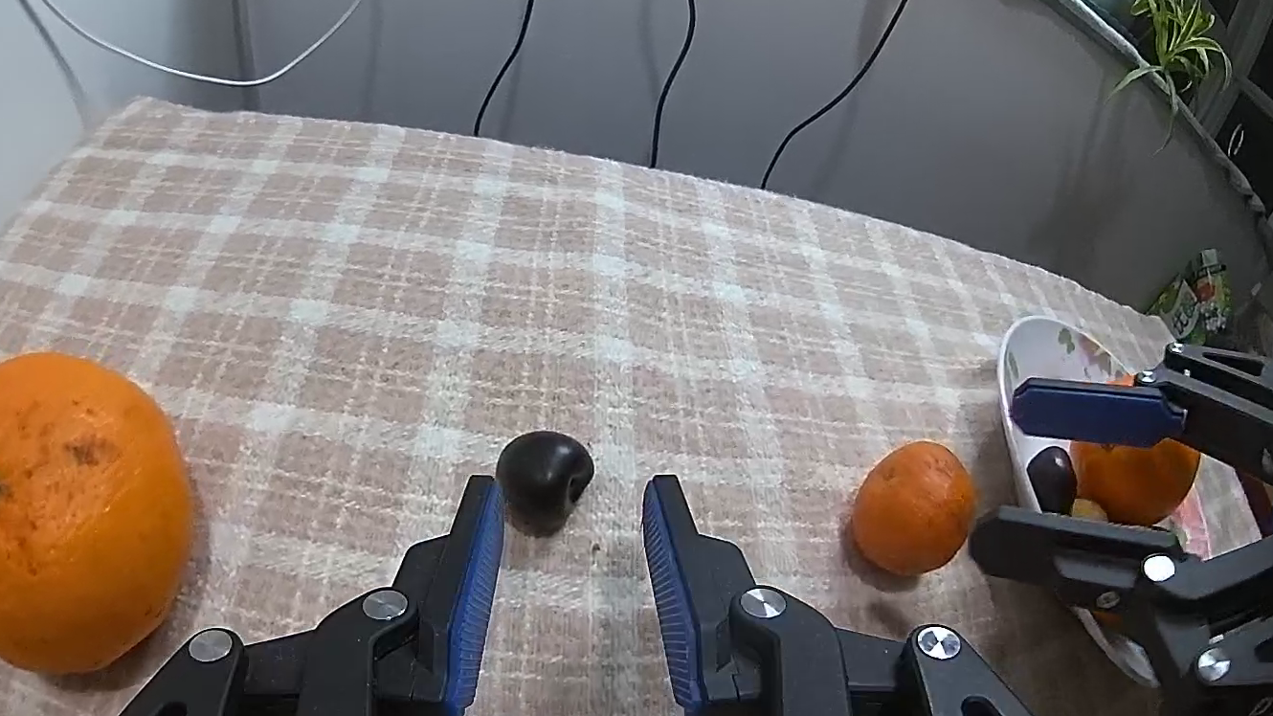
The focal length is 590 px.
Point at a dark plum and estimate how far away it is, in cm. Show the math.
Pixel: (545, 493)
Endpoints: (513, 516), (567, 435)
Size in pixels = √((567 − 513)² + (516 − 435)²) = 97 px
True size ≈ 2.4 cm
Depth = focal length × true size / size in pixels = 590 × 2.4 / 97 = 14.6 cm
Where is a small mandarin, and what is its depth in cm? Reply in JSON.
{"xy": [912, 505], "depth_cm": 13.5}
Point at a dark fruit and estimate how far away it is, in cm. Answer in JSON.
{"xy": [1051, 477], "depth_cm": 15.9}
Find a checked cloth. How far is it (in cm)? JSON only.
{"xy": [432, 280], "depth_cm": 19.0}
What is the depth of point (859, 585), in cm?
14.9
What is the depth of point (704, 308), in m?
0.211
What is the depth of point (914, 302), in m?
0.246
